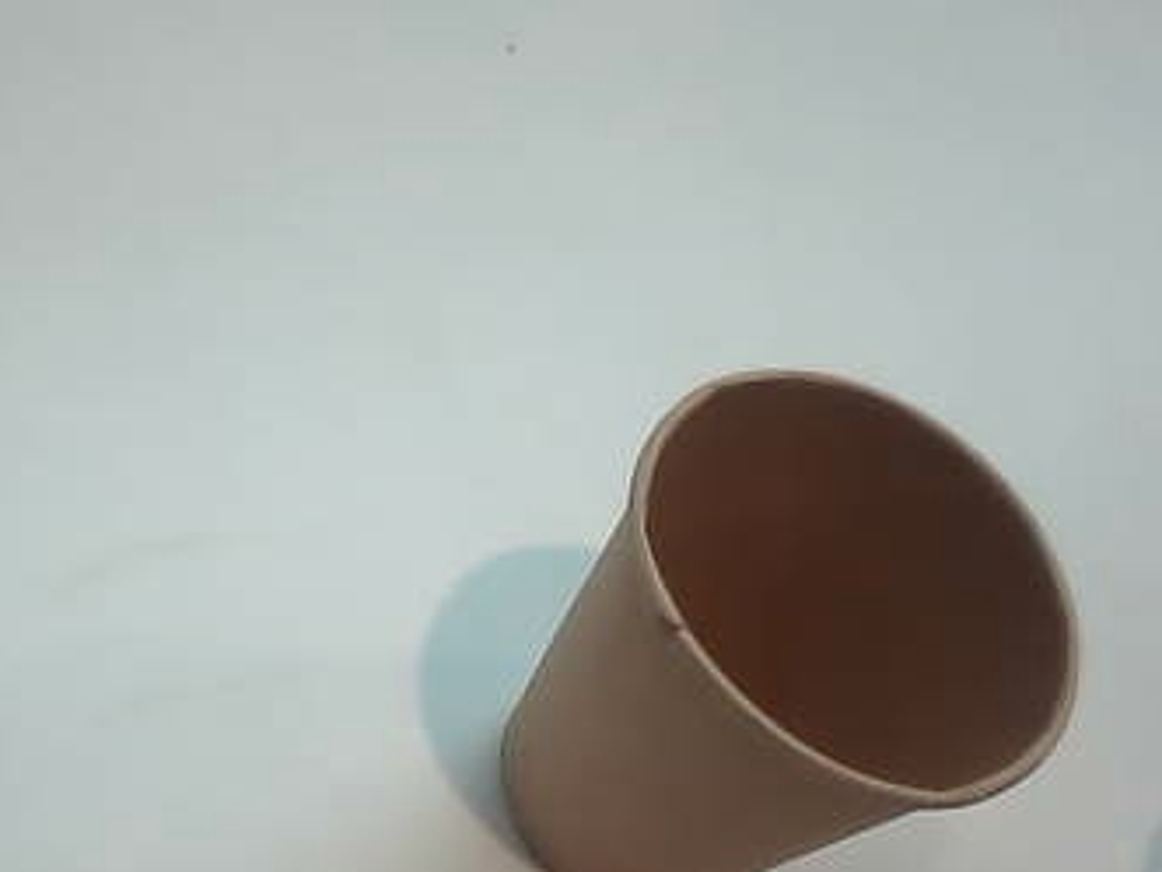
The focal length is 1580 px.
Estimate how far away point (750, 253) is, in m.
0.415
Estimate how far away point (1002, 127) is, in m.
0.469
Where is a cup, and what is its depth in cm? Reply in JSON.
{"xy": [813, 642], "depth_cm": 30.1}
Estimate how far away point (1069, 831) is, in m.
0.347
